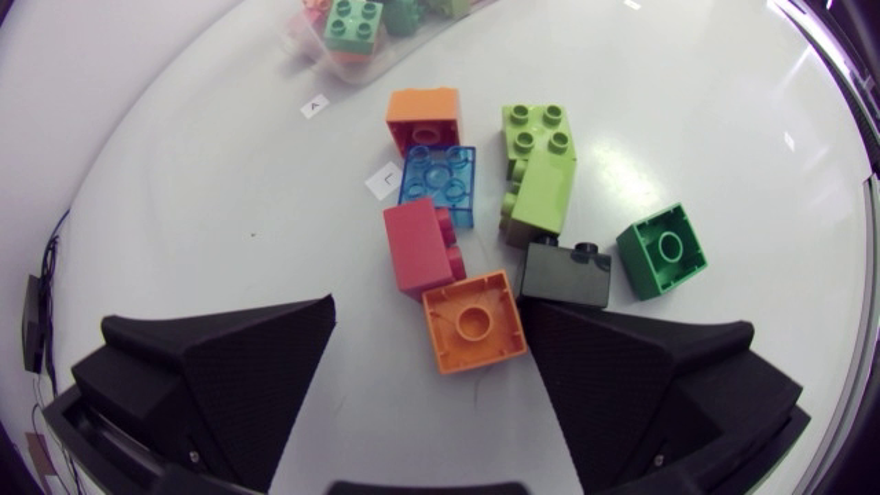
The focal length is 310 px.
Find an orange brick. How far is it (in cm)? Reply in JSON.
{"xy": [475, 327], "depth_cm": 10.7}
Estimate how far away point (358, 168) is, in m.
0.16
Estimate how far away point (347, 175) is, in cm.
16.2
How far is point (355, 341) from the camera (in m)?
0.13
